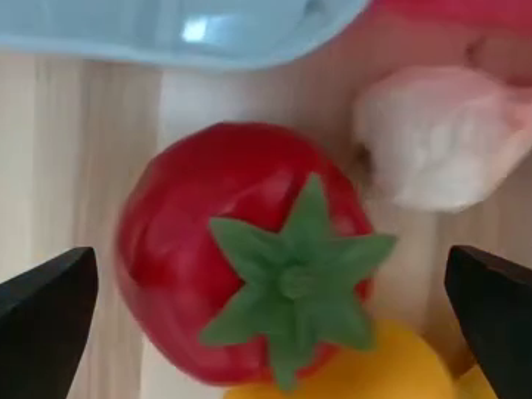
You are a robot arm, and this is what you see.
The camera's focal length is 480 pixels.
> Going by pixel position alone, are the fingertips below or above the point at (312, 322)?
In the 2D image, the fingertips are above the point at (312, 322).
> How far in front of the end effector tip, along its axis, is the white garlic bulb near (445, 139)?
15 millimetres along the approach axis.
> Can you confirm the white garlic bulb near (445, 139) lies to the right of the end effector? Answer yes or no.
Yes
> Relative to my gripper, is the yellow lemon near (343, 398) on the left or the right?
Should be right.
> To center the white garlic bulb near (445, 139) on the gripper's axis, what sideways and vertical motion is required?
The gripper should go 42 millimetres to the right and 27 millimetres up.
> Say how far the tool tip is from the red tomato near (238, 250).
It measures 13 millimetres.
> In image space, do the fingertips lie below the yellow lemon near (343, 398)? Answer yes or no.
No.
